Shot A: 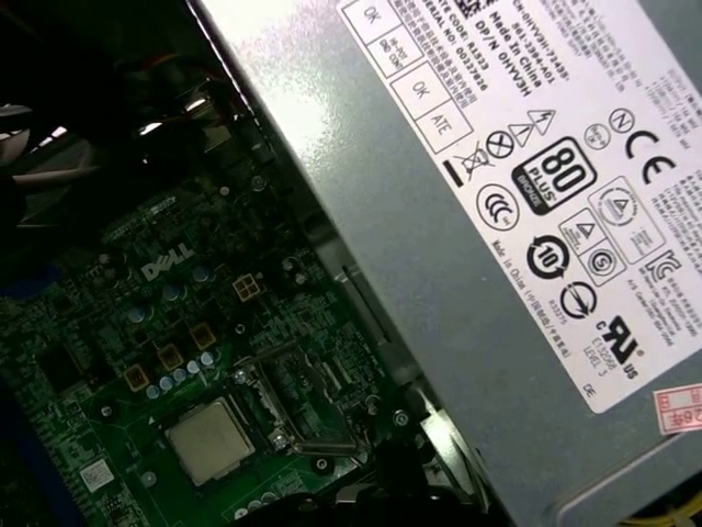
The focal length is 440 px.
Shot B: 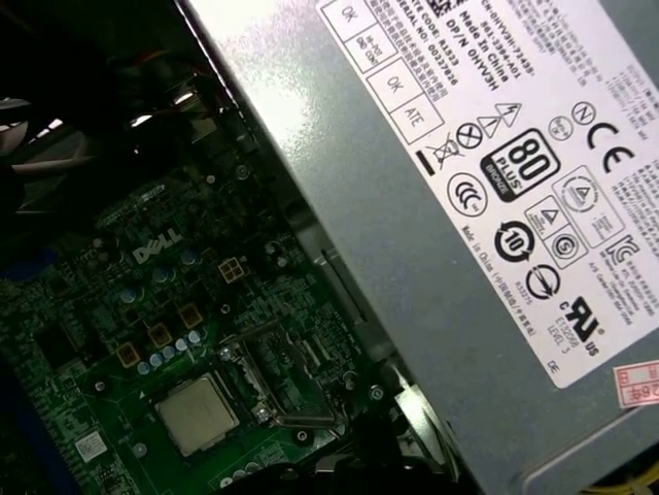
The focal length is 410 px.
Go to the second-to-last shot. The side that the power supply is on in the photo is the right.
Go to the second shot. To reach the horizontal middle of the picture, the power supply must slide left.
